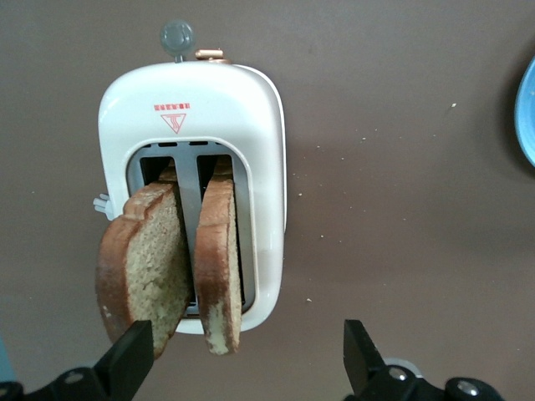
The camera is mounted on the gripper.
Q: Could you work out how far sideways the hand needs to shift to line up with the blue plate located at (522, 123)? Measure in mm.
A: The sideways correction needed to align the end effector with the blue plate located at (522, 123) is 281 mm to the right.
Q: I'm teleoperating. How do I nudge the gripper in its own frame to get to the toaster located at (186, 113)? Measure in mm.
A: In the gripper frame, the offset from the fingertips to the toaster located at (186, 113) is 45 mm to the left, 117 mm up and 58 mm forward.
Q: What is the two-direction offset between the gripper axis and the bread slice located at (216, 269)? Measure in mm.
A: Aligning the claw with the bread slice located at (216, 269) in the gripper's own frame takes 19 mm to the left and 26 mm up.
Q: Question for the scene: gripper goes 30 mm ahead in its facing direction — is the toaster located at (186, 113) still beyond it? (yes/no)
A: Yes.
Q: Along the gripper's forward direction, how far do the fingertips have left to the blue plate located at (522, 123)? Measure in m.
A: The forward offset of the blue plate located at (522, 123) from the gripper's fingertips along the tool axis is 0.193 m.
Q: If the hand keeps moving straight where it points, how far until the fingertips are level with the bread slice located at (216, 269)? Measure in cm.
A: Along the gripper's pointing direction, the bread slice located at (216, 269) lies ahead of the fingertips by 1.1 cm.
